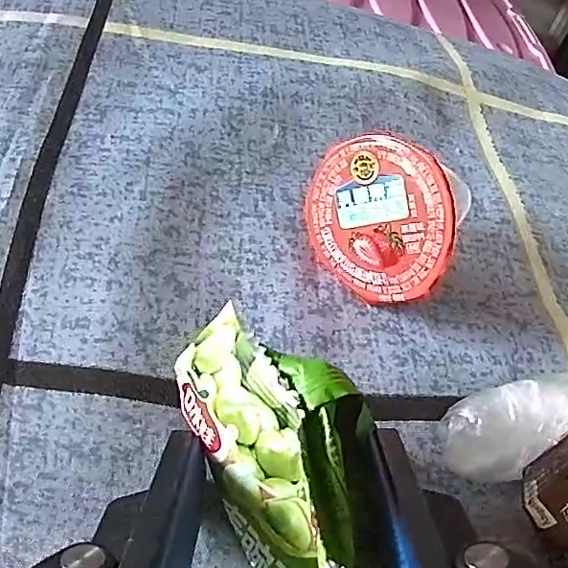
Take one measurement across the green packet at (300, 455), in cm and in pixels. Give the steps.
True span ~ 3.2 cm
Edges: (220, 491), (373, 424)
Span in pixels = sqrt((373 - 220)**2 + (491 - 424)**2) = 167 px
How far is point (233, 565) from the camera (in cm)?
11.5
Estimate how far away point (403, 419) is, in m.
0.149
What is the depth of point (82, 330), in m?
0.141
